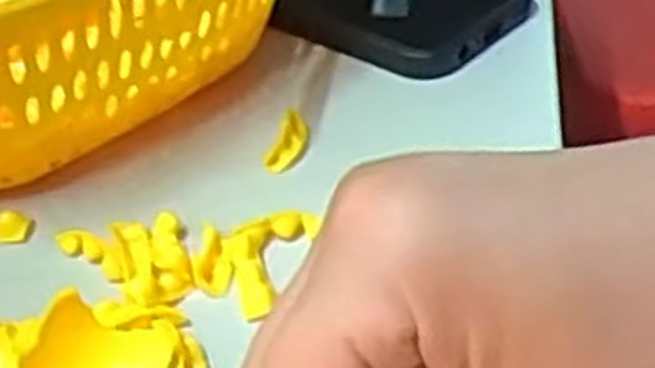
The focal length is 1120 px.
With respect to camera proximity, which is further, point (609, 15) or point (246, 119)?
point (609, 15)

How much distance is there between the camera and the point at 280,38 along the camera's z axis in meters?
0.45

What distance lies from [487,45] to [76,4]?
6.86 inches

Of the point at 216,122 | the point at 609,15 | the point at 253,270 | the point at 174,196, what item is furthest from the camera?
the point at 609,15

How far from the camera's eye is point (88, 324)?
0.29 metres

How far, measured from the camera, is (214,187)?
368 mm

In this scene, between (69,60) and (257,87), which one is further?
(257,87)

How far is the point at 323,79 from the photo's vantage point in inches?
16.89

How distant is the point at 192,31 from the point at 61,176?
6.4 cm

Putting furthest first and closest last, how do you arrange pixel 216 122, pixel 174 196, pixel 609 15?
pixel 609 15
pixel 216 122
pixel 174 196

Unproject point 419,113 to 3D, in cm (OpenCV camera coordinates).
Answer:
(3.4, -2.6, 42.0)

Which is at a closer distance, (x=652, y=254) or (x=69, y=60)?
(x=652, y=254)

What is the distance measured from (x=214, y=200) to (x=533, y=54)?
0.16 meters

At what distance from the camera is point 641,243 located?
0.19 metres

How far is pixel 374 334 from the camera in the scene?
0.19 meters

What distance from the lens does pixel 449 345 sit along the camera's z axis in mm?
188

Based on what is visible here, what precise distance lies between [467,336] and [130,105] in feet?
0.70

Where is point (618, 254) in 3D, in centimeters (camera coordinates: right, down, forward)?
(4.9, 1.2, 18.6)

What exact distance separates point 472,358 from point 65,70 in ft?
0.63

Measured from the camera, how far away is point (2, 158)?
34.9 centimetres

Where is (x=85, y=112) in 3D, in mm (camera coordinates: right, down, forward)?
(-77, -23, 358)

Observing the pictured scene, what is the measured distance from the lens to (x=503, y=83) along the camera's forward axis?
0.44 m

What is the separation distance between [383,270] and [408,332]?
1.1 centimetres
